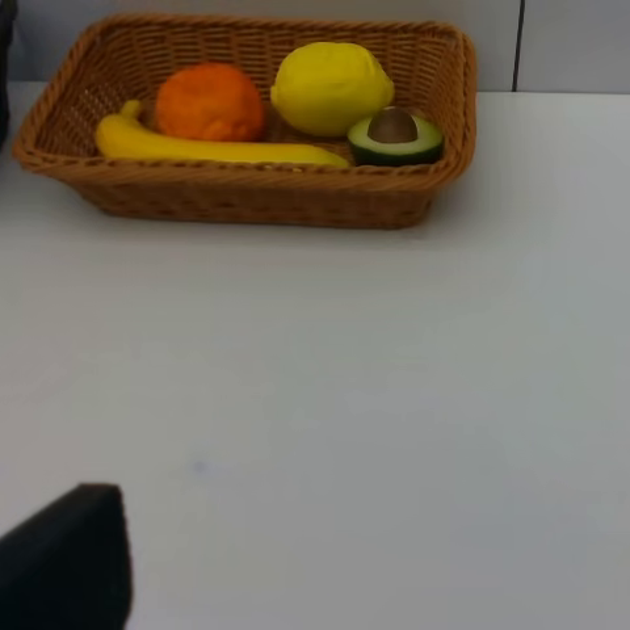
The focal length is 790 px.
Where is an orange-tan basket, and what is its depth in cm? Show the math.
Position in the image: (236, 202)
Edge pixels: (27, 114), (475, 128)
Apparent span = √((475 - 27)² + (128 - 114)²) = 448 px
Physical span ≈ 29.7 cm
Distance from the camera = focal length · physical span / apparent span = 790 · 29.7 / 448 = 52.4 cm
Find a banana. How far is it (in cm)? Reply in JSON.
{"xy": [210, 147], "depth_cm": 54.5}
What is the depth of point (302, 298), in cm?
50.5
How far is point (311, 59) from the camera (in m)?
0.552
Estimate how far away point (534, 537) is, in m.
0.392
